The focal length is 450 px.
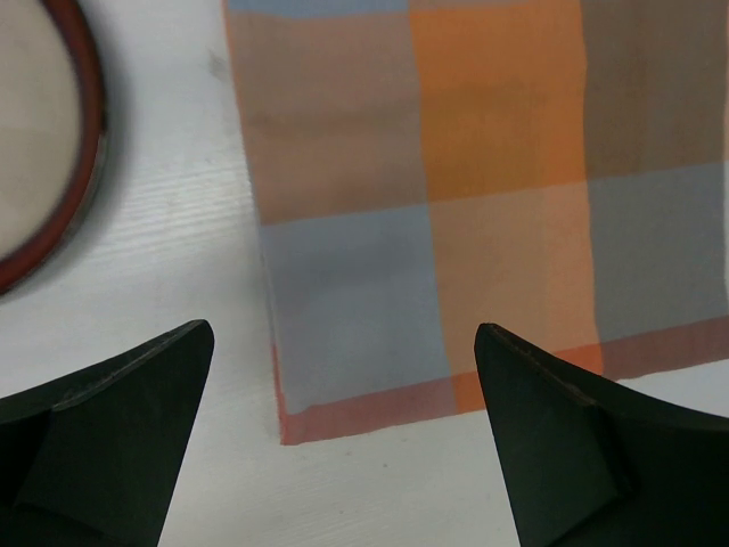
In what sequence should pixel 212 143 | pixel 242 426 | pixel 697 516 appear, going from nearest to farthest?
pixel 697 516 → pixel 212 143 → pixel 242 426

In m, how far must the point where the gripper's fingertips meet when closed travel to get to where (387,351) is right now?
0.108

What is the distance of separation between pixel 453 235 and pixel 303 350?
0.104m

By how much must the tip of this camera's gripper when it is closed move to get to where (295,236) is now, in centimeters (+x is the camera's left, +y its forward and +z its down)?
(2.8, 8.3, -4.0)

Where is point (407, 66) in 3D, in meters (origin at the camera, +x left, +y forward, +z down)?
(-0.025, 0.228, -0.110)

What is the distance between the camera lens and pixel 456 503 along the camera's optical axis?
280 millimetres

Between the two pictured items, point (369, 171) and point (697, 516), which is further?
point (369, 171)

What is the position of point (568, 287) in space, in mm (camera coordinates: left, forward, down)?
(-126, 267, 4)

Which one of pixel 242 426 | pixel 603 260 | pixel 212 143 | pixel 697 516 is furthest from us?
pixel 603 260

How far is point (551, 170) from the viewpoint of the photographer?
0.252 meters

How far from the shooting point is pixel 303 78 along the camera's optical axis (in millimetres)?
219

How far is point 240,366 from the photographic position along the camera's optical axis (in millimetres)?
239

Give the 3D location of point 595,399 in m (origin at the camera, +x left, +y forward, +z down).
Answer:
(-0.044, 0.082, 0.022)

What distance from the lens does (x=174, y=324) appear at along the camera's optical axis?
22.9 cm

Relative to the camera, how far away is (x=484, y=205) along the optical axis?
0.248 m

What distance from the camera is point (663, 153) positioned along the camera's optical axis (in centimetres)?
26.3

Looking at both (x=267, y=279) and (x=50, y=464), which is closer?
(x=50, y=464)

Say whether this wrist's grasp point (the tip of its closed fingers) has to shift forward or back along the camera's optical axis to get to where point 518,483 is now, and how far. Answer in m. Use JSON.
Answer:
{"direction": "back", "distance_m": 0.039}

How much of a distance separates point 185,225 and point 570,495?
20.0 cm

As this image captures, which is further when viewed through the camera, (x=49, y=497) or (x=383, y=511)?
(x=383, y=511)

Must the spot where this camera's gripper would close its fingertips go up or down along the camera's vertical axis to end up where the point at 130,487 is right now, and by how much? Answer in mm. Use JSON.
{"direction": "down", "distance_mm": 29}

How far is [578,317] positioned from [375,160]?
15.7 centimetres

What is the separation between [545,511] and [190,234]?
0.193m

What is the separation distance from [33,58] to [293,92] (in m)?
0.115

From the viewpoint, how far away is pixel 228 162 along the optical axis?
22.0 centimetres

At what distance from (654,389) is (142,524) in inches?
12.26

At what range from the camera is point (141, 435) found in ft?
0.337
